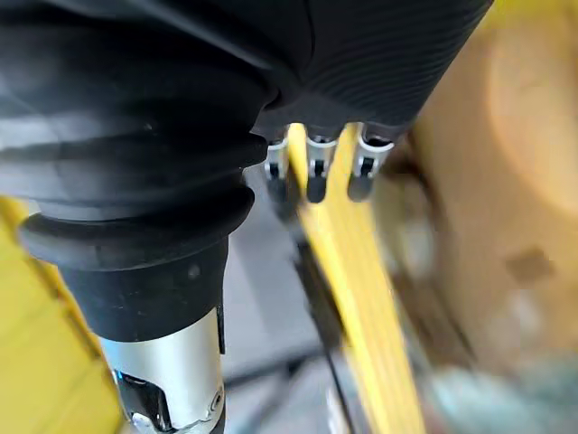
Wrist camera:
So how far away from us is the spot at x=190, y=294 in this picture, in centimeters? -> The depth is 7.4 cm.
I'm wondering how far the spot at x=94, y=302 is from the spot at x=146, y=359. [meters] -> Around 0.021 m, point to point.
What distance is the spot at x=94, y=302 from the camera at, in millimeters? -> It's about 67 mm away.
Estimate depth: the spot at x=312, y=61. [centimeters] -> Looks like 7.2 cm.
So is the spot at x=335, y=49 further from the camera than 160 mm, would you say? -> No.
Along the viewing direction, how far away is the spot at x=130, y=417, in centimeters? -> It's 8.3 cm away.
